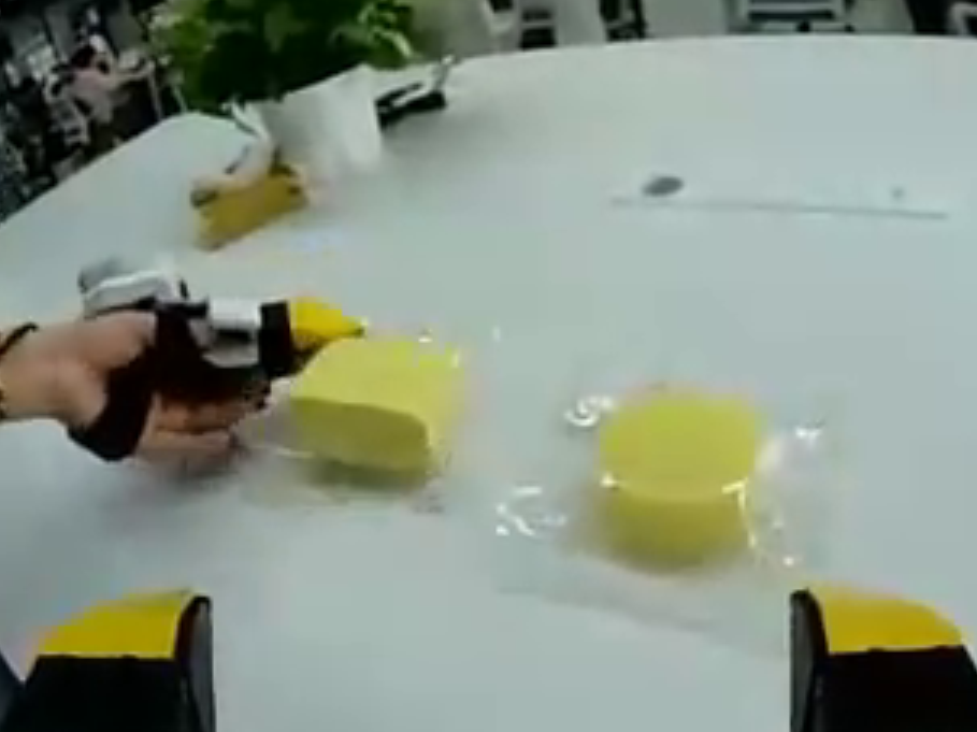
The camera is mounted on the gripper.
Measured side to side, is the square yellow block at (378, 398) larger than 200 mm? (yes/no)
=> no
How far away from the viewer does the square yellow block at (378, 398) sit, in millimeters?
=> 356
